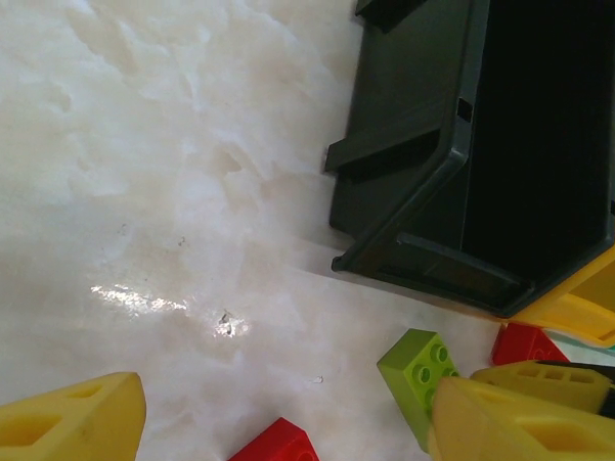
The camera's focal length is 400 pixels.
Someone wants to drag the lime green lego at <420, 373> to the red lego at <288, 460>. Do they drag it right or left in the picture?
left
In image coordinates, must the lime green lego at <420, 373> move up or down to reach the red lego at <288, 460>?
down
